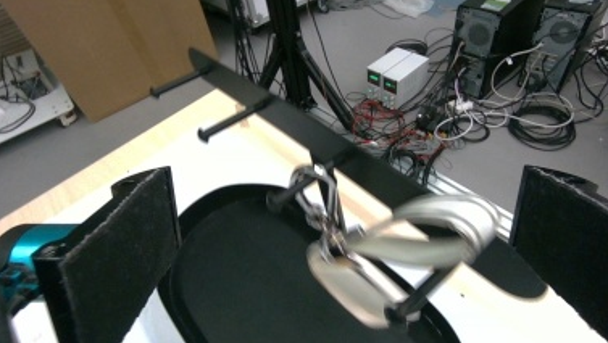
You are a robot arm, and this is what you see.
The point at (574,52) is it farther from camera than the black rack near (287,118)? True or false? true
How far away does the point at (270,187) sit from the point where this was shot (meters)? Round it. 0.4 m
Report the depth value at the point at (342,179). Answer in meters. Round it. 0.4 m
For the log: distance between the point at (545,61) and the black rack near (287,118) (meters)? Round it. 1.5 m
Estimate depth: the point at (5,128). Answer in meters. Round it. 1.6 m
